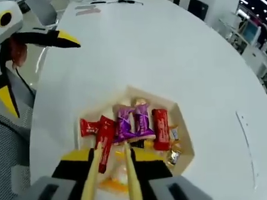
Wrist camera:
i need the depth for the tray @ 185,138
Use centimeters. 22 centimeters
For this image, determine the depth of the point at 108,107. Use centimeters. 24 centimeters
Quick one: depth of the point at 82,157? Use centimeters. 8 centimeters
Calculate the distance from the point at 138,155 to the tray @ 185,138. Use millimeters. 158 millimeters
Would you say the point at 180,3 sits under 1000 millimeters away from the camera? no
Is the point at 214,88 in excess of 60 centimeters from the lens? no
